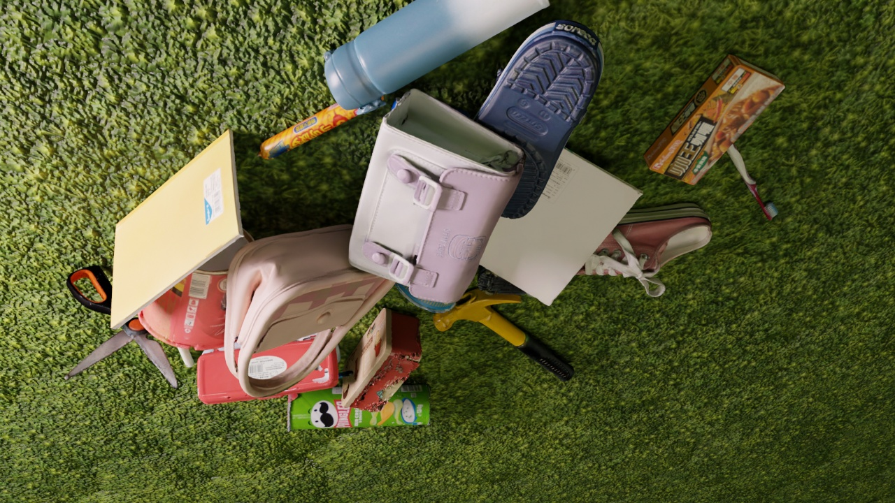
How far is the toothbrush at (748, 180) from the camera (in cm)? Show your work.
Edges: (729, 146), (774, 217)
Physical size across the view ~ 10.8 cm
Apparent size = sqrt((774 - 729)**2 + (217 - 146)**2) = 84 px
Focal length ~ 640 px
Distance from the camera = focal length * physical size / apparent size = 640 * 10.8 / 84 = 82.3 cm
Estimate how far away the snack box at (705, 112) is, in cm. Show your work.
Edges: (758, 67), (667, 175)
Physical size across the view ~ 16.4 cm
Apparent size = sqrt((758 - 667)**2 + (175 - 67)**2) = 141 px
Distance from the camera = focal length * physical size / apparent size = 640 * 16.4 / 141 = 74.4 cm
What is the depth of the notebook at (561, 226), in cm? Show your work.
Edges: (604, 170), (510, 283)
Physical size across the view ~ 18.4 cm
Apparent size = sqrt((604 - 510)**2 + (283 - 170)**2) = 147 px
Distance from the camera = focal length * physical size / apparent size = 640 * 18.4 / 147 = 80.1 cm
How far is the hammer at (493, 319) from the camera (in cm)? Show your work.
Edges: (434, 314), (573, 370)
Physical size across the view ~ 23.9 cm
Apparent size = sqrt((573 - 434)**2 + (370 - 314)**2) = 150 px
Distance from the camera = focal length * physical size / apparent size = 640 * 23.9 / 150 = 102.0 cm
